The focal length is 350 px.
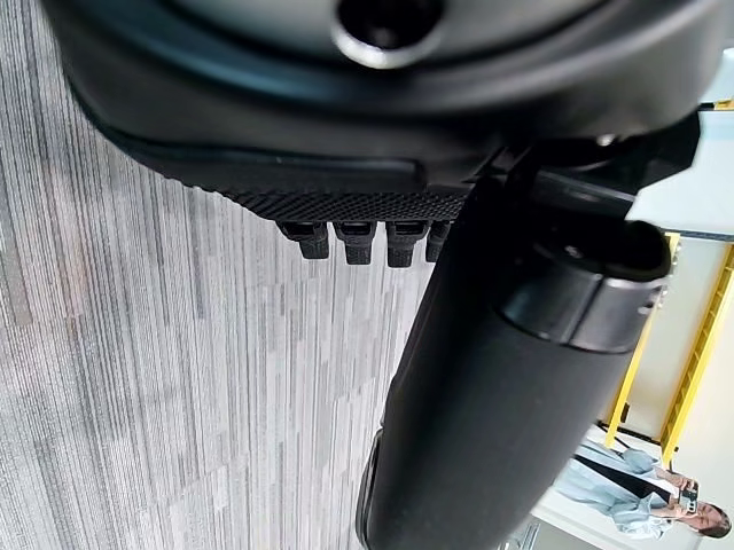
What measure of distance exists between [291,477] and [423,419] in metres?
1.261

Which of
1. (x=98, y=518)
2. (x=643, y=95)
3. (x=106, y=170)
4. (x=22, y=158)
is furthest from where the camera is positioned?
(x=98, y=518)

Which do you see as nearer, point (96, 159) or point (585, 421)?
point (585, 421)

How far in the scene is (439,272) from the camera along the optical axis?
7.1 cm

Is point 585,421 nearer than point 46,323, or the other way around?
point 585,421

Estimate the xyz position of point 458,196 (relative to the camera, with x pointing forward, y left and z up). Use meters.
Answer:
(0.084, -0.017, 0.023)

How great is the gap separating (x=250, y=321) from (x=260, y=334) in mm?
54

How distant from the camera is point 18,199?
0.478 metres

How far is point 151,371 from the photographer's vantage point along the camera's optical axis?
0.692 meters

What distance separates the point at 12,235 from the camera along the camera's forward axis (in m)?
0.481

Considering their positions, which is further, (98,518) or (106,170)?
(98,518)

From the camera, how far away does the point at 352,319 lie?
1218 millimetres

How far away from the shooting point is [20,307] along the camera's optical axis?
0.507 metres

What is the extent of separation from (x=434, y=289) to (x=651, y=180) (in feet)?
0.133

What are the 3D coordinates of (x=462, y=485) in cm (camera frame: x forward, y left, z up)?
(7.3, -1.6, -4.1)

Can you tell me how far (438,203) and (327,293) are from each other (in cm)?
100.7

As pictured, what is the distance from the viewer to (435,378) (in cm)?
7.0

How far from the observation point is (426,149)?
0.055 meters

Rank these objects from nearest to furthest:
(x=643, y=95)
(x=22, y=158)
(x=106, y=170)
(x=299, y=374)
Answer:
(x=643, y=95)
(x=22, y=158)
(x=106, y=170)
(x=299, y=374)

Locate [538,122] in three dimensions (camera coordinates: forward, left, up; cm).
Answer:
(5.0, -2.2, 2.4)

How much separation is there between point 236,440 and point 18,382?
19.58 inches

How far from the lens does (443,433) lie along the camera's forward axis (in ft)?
0.232

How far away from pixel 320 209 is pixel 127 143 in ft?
0.162
